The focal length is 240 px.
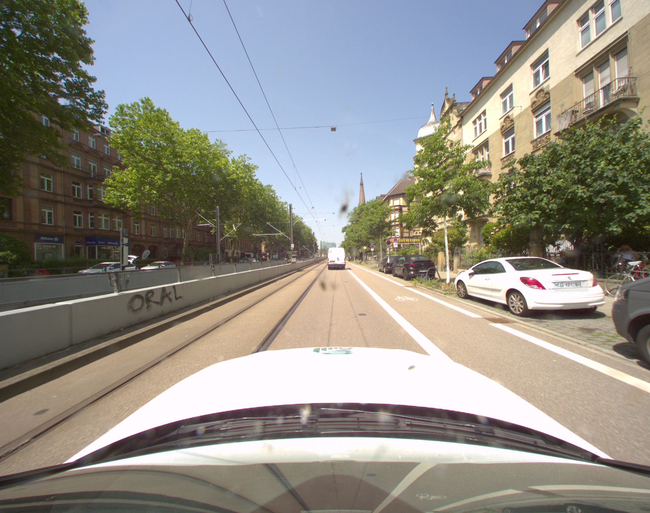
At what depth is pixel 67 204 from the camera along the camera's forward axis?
2915cm

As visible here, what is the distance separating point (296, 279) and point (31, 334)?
14.0 metres

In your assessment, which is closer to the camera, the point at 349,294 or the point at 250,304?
the point at 250,304

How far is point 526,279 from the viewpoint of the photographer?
225 inches

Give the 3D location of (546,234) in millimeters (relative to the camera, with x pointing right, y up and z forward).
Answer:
(9401, 875, 10530)

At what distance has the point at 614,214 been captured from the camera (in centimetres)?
740

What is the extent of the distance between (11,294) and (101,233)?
29758 millimetres

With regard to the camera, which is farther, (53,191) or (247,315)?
(53,191)

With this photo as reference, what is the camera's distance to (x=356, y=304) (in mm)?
7781

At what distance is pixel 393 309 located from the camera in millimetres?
6943

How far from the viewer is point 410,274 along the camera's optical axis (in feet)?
47.2

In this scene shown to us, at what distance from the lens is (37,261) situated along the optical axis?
73.8 ft

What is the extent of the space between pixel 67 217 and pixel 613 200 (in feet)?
150

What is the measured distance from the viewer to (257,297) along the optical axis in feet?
30.7

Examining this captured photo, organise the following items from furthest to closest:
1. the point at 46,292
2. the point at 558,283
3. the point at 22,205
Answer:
1. the point at 22,205
2. the point at 46,292
3. the point at 558,283

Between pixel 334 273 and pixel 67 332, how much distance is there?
1862 cm

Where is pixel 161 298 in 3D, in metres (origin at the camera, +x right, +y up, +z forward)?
(-4.12, -1.05, 5.96)

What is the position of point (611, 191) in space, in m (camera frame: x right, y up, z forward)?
(8.87, 1.96, 7.65)

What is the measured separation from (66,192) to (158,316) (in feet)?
123

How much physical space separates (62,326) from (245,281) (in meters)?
8.01

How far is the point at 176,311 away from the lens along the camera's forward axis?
6464mm

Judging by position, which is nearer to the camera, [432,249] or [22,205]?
[432,249]

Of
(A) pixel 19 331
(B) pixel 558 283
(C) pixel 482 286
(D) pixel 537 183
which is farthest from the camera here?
(D) pixel 537 183
